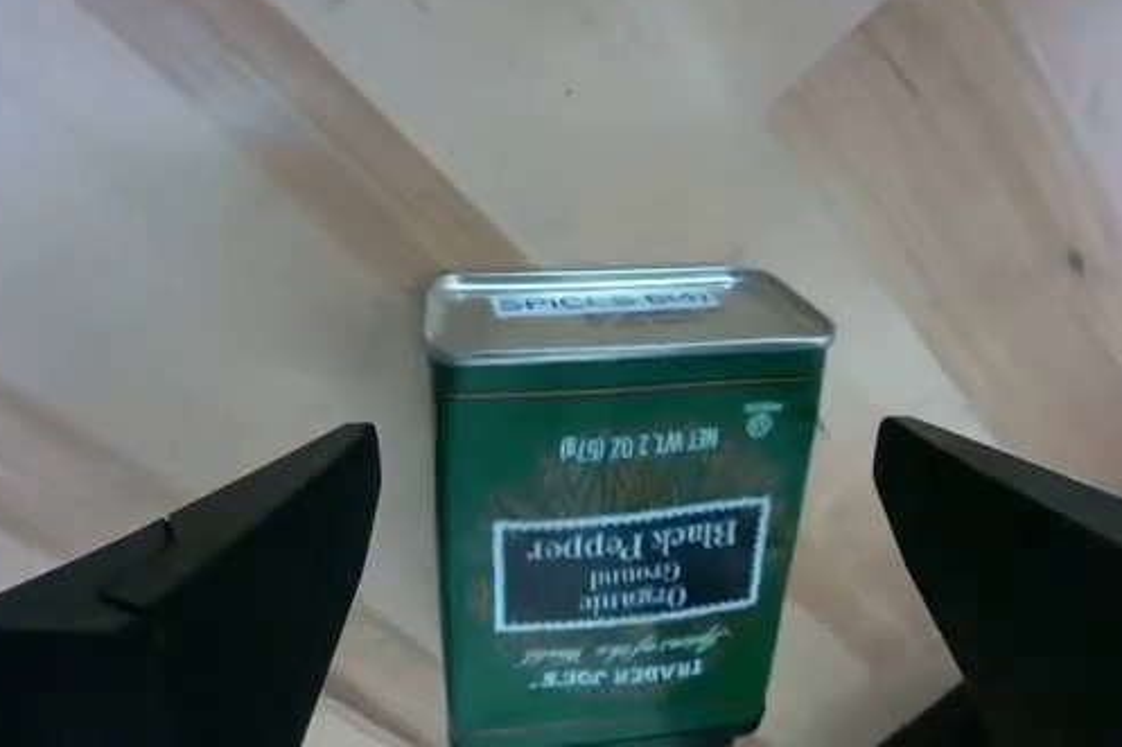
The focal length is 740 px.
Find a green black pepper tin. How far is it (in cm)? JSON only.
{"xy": [628, 511], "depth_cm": 10.8}
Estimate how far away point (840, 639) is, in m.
0.17
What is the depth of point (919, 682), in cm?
18.2
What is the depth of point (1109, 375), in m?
0.16
